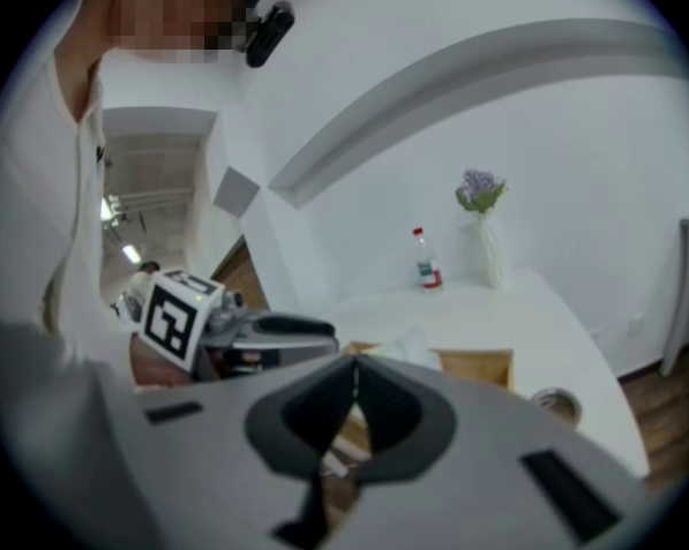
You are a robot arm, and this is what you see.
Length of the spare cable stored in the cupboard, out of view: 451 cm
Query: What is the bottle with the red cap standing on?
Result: The white table
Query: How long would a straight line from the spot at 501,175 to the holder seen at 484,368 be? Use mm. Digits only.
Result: 604
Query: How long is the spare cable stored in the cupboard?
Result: The spare cable is 451 cm long.
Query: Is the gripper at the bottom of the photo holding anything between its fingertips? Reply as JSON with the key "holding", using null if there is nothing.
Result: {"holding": null}
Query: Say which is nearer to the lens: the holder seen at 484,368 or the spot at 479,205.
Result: holder seen at 484,368
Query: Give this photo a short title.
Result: Gripper view of a white room
